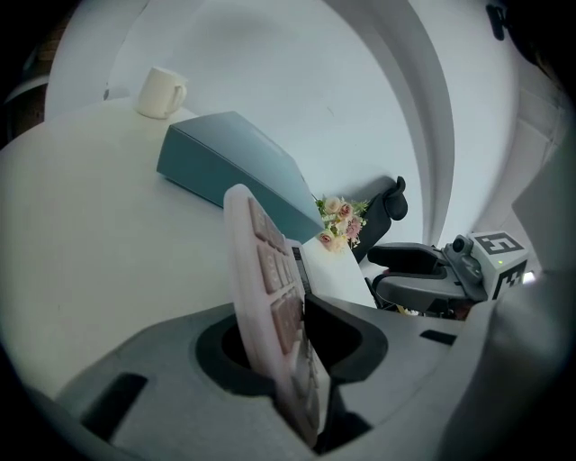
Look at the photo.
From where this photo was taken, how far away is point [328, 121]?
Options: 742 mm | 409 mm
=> 409 mm
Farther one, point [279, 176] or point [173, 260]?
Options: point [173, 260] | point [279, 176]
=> point [279, 176]
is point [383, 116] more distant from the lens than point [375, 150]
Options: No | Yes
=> No
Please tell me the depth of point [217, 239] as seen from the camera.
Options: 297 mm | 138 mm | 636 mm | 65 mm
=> 138 mm
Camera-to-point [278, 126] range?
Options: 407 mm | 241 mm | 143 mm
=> 407 mm
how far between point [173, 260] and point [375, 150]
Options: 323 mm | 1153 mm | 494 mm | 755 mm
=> 755 mm
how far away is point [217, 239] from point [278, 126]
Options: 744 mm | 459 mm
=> 459 mm
